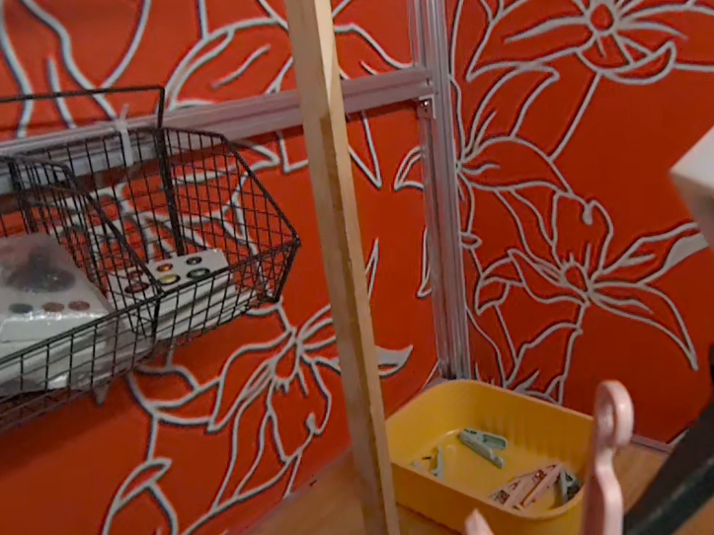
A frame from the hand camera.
How much distance separates the camera from the surface at 657,32? Answer: About 0.653 m.
From the surface at 541,237, how far is the surface at 251,65? Answer: About 0.399 m.
the depth at the surface at 102,500? Answer: About 0.659 m.
Compared with the surface at 299,432, is the surface at 372,476 farther from the camera? Answer: No.
Which object has the greater depth, the surface at 251,65 or the surface at 541,237? Answer: The surface at 541,237.
Can you measure the surface at 657,32 to the surface at 102,500? Answer: About 0.684 m.
Let me check the distance from the surface at 505,460 to the surface at 299,432. Answer: About 0.241 m.
Give me the range from the camera to the surface at 505,460. Answer: About 0.745 m.
